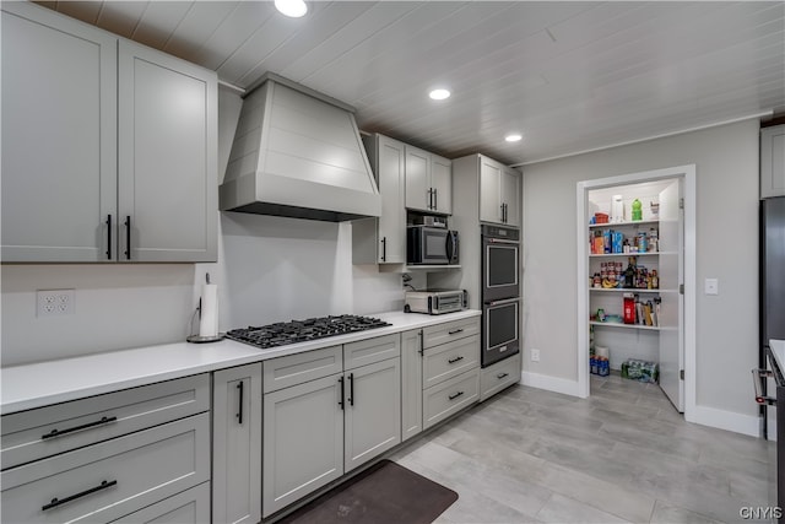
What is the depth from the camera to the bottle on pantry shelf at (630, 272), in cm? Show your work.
Opposite edges: (630, 256), (629, 288)
Actual span across the view ≈ 38.6 cm
Span in the image = √((630 − 629)² + (288 − 256)²) = 32 px
Focal length ≈ 370 px
Distance from the camera = focal length × actual span ÷ span in the image = 370 × 38.6 ÷ 32 = 446.3 cm
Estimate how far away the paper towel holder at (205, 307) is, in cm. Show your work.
Opposite edges: (209, 273), (192, 343)
Actual span across the view ≈ 40.4 cm
Span in the image = √((209 − 192)² + (343 − 273)²) = 72 px
Distance from the camera = focal length × actual span ÷ span in the image = 370 × 40.4 ÷ 72 = 207.6 cm
